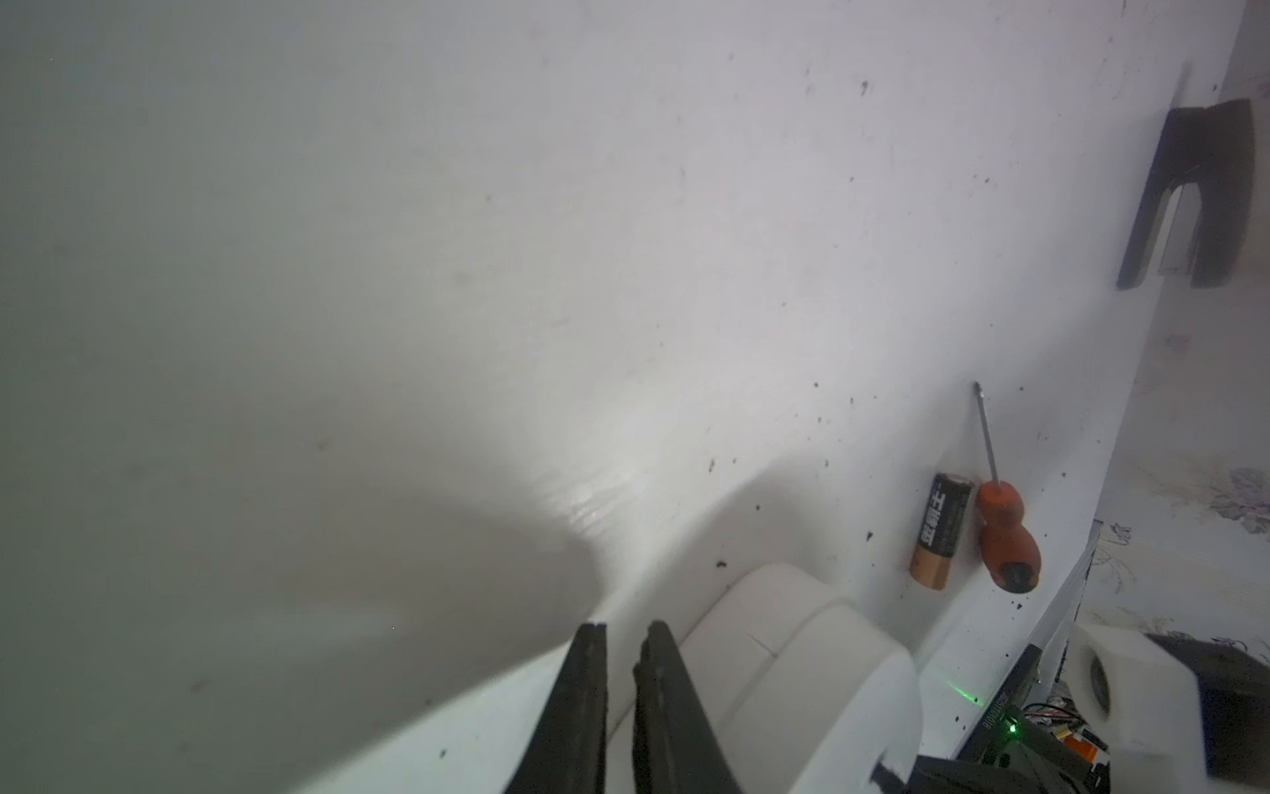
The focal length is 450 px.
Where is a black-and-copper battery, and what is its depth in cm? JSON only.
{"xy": [950, 489], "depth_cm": 19.3}
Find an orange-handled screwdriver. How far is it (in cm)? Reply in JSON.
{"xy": [1007, 544], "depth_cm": 24.7}
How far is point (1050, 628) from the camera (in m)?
0.518
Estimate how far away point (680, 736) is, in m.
0.063
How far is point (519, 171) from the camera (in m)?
0.069
